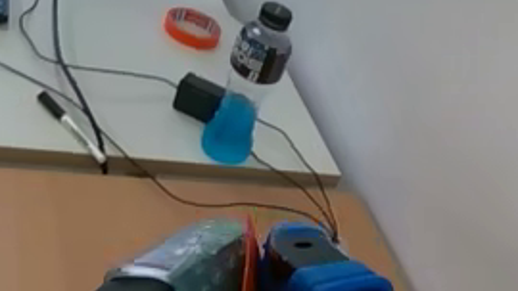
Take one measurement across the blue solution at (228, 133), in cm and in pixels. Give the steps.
Actual span ≈ 9.2 cm
Edge pixels: (224, 163), (234, 95)
Apparent span = √((234 − 224)² + (163 − 95)²) = 69 px
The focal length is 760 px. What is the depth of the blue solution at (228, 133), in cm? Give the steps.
Distance from the camera = focal length × actual span ÷ apparent span = 760 × 9.2 ÷ 69 = 101.3 cm
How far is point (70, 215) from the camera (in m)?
0.839
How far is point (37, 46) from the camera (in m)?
1.024
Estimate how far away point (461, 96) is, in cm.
91.0
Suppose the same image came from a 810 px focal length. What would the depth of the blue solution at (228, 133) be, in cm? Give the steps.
Distance from the camera = focal length × actual span ÷ apparent span = 810 × 9.2 ÷ 69 = 108.0 cm
